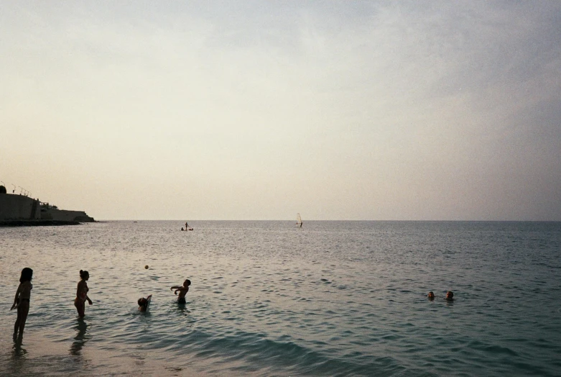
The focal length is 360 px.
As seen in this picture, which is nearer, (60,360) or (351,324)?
(60,360)

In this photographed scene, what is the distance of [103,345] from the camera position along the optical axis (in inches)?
512

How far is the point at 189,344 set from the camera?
44.5ft

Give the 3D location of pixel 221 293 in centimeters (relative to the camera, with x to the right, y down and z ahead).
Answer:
(-394, 698, 2428)

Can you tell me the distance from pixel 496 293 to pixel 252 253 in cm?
3717

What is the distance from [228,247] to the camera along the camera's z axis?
7025 cm

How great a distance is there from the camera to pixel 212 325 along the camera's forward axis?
16250 millimetres

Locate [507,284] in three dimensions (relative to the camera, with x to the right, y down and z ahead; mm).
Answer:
(17960, 7588, 28750)

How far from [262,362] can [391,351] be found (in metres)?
4.71

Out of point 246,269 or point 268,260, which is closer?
point 246,269

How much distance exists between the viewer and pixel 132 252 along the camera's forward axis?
55.7 m

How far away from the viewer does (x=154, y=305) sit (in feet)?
66.6

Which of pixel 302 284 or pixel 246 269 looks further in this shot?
pixel 246 269

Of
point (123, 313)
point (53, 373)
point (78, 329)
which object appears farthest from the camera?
point (123, 313)

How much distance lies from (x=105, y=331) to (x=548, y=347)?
17.4 metres

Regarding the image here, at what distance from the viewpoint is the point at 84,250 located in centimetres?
5428

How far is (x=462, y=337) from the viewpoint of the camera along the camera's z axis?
49.1 feet

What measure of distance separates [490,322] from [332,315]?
7.44 m

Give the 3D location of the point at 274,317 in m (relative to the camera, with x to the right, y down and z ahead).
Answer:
(-0.28, 6.31, 17.78)

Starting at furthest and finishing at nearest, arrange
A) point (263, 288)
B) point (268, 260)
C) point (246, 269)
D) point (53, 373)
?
point (268, 260), point (246, 269), point (263, 288), point (53, 373)

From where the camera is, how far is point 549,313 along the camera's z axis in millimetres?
19234

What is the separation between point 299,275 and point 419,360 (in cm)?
2154

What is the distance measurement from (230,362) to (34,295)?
16502 millimetres
